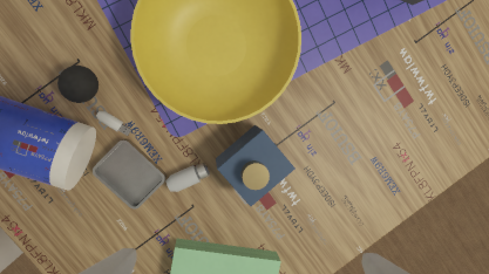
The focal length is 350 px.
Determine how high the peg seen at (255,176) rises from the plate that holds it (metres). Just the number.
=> 0.015
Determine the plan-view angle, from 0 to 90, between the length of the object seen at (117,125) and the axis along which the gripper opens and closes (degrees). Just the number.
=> 32
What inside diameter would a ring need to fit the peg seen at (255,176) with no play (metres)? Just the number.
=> 0.027
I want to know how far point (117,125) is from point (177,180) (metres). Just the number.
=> 0.091
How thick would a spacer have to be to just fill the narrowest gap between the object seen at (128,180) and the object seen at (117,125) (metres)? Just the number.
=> 0.005
